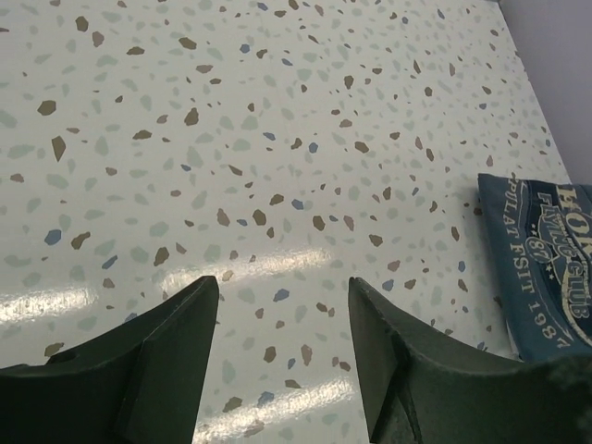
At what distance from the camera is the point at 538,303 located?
0.438 meters

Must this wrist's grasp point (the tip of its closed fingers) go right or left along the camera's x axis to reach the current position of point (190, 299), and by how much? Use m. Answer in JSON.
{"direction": "left", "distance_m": 0.027}

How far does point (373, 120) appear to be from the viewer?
0.501 m

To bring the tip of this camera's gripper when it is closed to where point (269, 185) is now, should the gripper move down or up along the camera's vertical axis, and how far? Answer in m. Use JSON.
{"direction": "up", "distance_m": 0.070}

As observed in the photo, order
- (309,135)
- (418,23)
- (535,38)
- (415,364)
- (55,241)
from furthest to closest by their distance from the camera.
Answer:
1. (535,38)
2. (418,23)
3. (309,135)
4. (55,241)
5. (415,364)

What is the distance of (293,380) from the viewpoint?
1.197ft

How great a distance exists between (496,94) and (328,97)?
0.329 m

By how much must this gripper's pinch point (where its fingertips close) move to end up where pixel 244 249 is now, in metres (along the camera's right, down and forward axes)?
(-0.053, 0.002, 0.238)

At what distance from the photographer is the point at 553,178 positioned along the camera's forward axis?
0.602m

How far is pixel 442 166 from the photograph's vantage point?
52.3 centimetres

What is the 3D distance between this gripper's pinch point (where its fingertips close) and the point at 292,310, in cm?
24.7

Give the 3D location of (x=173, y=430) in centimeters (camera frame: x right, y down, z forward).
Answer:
(-3.4, 5.5, 9.6)

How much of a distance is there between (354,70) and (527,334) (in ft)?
1.351

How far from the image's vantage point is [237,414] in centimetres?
33.8

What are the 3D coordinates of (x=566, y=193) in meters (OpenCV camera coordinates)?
(0.386, -0.046, 0.520)

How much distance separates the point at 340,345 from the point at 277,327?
7.4 centimetres

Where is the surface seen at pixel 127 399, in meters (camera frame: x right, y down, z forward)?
(-0.034, 0.034, 0.070)

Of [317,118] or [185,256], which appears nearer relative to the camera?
[185,256]

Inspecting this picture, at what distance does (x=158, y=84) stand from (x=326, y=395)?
0.386 m

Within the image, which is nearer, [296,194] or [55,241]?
[55,241]

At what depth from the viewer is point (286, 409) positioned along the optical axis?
0.354 meters

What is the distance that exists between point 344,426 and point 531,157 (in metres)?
0.522

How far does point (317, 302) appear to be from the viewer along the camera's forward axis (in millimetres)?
398

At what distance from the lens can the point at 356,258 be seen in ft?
1.411

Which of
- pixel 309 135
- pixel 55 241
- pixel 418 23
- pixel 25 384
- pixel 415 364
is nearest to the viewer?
pixel 25 384

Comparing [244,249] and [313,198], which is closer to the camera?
[244,249]
